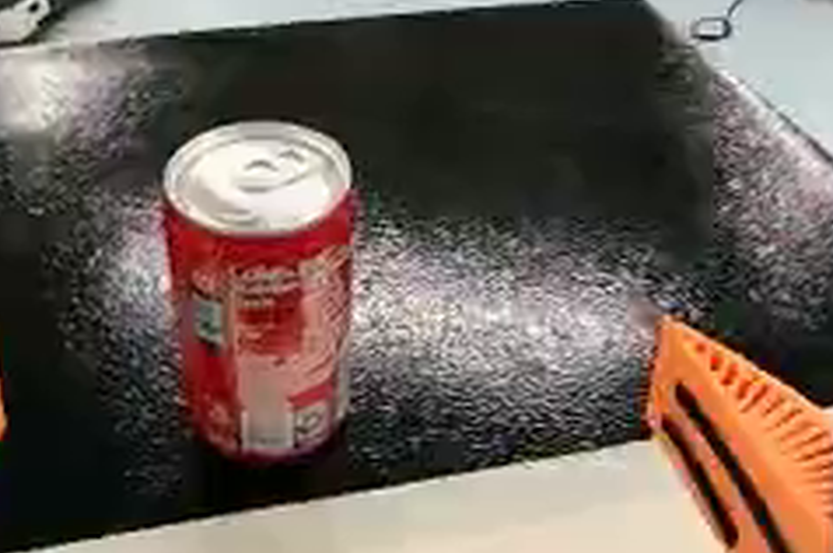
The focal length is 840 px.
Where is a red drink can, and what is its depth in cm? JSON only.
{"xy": [264, 309], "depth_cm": 23.8}
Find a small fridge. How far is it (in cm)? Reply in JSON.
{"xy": [572, 117], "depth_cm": 46.0}
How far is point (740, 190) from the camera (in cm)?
40.8
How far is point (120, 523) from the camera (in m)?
0.265
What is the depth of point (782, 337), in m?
0.332
